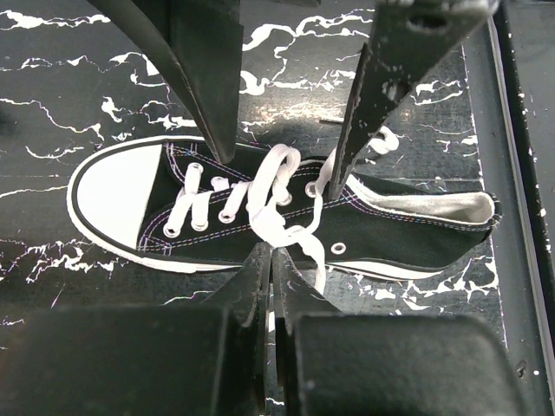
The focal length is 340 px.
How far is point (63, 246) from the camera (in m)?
0.231
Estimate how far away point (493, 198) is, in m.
0.178
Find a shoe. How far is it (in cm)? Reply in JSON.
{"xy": [153, 199], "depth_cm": 19.9}
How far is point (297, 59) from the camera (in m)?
0.272
